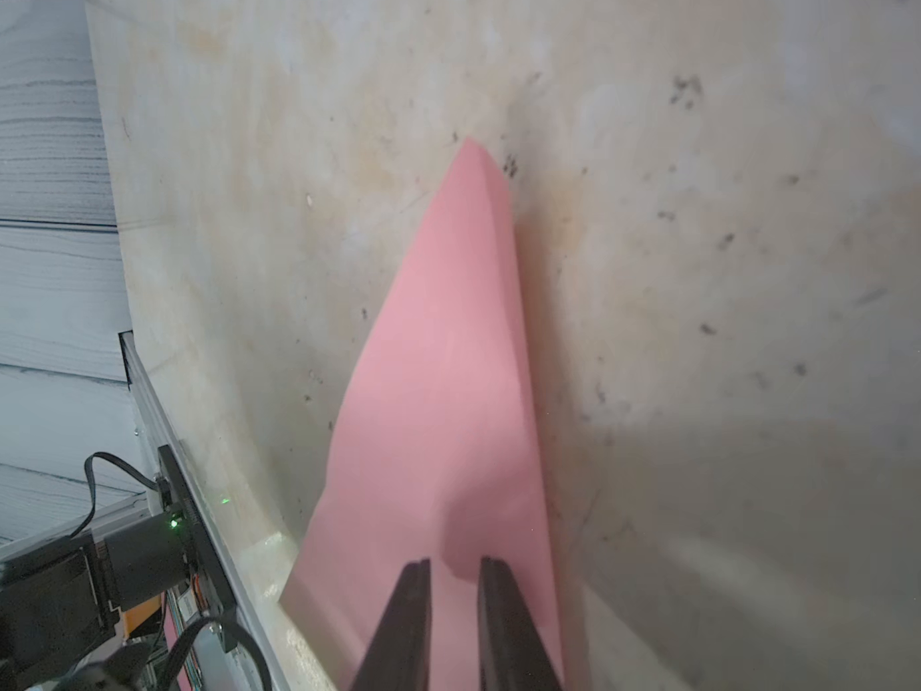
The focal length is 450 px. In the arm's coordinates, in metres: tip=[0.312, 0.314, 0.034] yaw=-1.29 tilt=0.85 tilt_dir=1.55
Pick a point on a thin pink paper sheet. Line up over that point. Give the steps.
Thin pink paper sheet: at (435, 376)
Going straight down, the gripper lands at: (493, 547)
Gap right in the picture ≈ -0.018 m
Gap up in the picture ≈ 0.033 m
Picture right, in the arm's axes = (cos(yaw), sin(yaw)) = (cos(-1.29), sin(-1.29)) = (0.277, -0.961)
Picture up, in the arm's axes = (-sin(yaw), cos(yaw)) = (0.961, 0.277)
Move = gap right × picture right + gap up × picture up = -0.018 × (0.277, -0.961) + 0.033 × (0.961, 0.277) = (0.027, 0.026) m
Goal = tip + move = (0.312, 0.314) + (0.027, 0.026) = (0.339, 0.340) m
Distance to move = √(0.027² + 0.026²) = 0.037 m
Lined up to begin with (within 0.02 m)? 0.037 ≥ 0.02, so no
